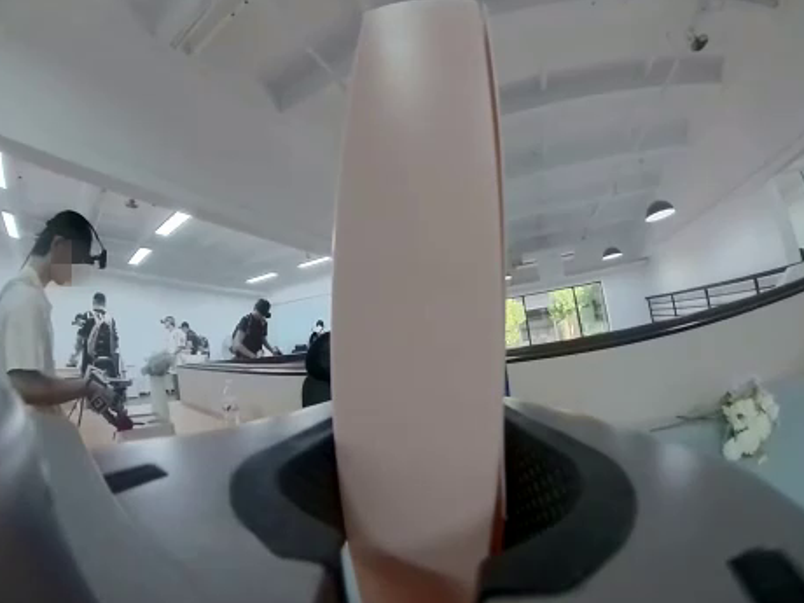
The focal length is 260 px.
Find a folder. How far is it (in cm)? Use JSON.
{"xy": [420, 268], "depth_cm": 6.8}
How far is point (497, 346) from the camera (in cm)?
6.7
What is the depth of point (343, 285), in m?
0.068
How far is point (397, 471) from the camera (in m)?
0.065
